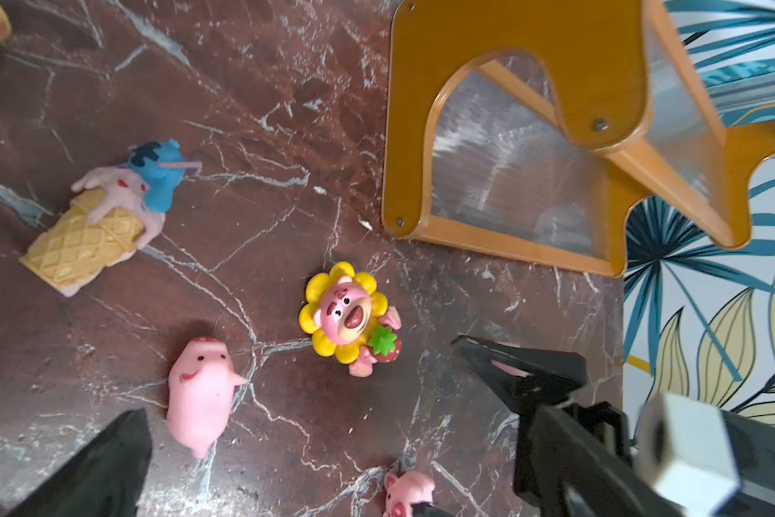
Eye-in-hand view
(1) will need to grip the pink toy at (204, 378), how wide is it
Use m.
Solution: 0.033m
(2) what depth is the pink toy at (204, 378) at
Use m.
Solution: 0.193m
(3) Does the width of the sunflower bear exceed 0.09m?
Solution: no
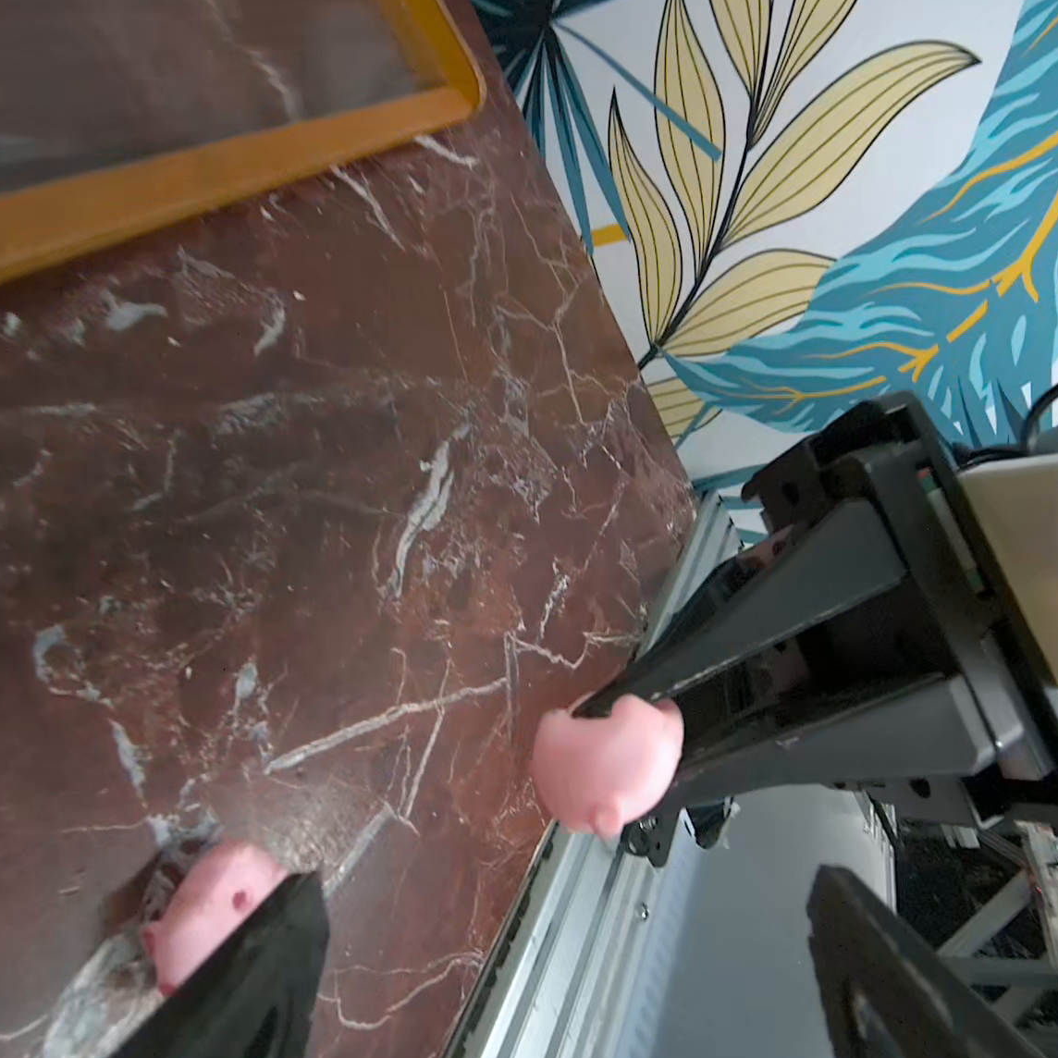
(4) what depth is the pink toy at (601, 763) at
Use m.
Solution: 0.125m
